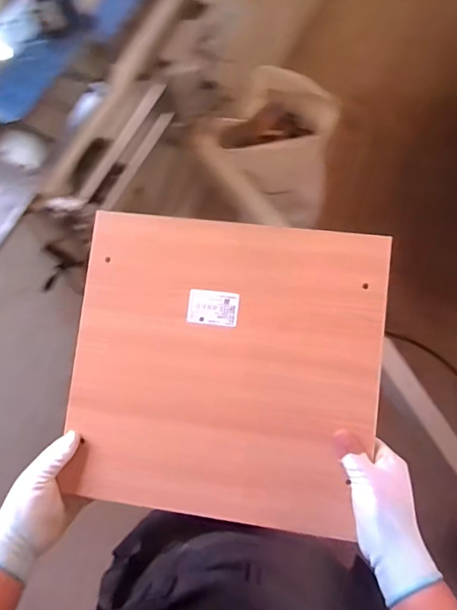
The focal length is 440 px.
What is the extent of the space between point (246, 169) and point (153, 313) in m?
0.689

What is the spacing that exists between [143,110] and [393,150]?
1190 mm

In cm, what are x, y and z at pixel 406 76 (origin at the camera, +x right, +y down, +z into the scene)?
(67.0, -85.9, 163.4)

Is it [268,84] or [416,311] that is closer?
[268,84]

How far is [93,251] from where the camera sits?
0.554 meters

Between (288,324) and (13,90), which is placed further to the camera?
(13,90)

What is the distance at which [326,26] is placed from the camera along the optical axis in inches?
69.81

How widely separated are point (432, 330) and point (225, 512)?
1392mm

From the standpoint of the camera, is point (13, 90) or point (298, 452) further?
point (13, 90)

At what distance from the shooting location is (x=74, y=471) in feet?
1.774

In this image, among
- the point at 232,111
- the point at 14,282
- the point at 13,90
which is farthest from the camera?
the point at 14,282

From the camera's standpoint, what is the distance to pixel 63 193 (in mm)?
755

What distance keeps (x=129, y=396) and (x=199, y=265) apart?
0.589ft

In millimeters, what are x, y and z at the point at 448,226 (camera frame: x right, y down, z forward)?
(801, -286, 1613)

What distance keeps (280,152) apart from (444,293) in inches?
36.60

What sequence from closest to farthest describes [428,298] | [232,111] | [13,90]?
[13,90], [232,111], [428,298]

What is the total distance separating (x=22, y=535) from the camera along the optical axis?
1.621 ft

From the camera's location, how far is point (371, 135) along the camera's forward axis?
66.53 inches

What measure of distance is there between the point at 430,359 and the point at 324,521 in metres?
1.344

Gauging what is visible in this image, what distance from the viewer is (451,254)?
1.630 meters

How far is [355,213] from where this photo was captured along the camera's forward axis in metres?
1.809

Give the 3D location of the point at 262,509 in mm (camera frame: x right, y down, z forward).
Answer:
(40, 235, 529)

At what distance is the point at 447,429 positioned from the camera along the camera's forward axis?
804 mm
